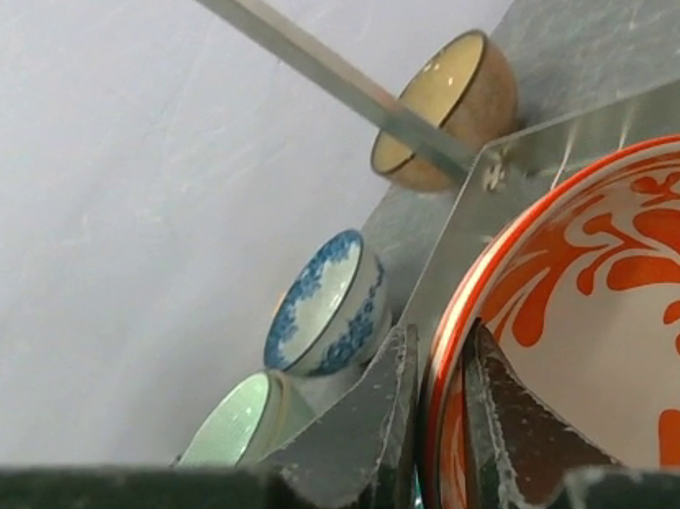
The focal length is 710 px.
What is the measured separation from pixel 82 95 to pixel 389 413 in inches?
25.63

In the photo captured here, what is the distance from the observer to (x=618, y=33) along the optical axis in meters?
0.465

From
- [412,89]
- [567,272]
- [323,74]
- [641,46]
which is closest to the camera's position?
[567,272]

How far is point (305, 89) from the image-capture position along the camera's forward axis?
72.3 centimetres

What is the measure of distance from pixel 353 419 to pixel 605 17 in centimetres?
49.1

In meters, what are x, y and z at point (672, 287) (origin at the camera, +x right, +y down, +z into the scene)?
(0.075, 0.007, 0.150)

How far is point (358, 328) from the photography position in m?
0.480

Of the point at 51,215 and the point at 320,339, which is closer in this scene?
the point at 320,339

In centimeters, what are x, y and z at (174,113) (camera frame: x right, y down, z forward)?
(-15.2, -13.3, 70.0)

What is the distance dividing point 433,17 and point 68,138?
37.4 centimetres

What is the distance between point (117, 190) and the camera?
70.3 cm

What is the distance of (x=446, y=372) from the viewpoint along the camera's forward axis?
0.363ft

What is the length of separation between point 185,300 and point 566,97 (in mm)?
434

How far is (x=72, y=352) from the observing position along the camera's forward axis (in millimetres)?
727

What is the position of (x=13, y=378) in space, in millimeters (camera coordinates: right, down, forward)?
(-301, 118, 719)

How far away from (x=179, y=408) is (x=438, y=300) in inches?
19.18

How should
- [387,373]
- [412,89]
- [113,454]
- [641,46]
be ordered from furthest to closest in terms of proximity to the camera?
[113,454] → [412,89] → [641,46] → [387,373]

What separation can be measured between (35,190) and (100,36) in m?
0.151

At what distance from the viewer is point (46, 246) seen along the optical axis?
27.56 inches

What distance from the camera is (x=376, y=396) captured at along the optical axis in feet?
0.331

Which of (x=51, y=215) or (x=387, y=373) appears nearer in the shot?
(x=387, y=373)

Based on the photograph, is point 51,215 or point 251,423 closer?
point 251,423

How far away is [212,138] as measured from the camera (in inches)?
28.03
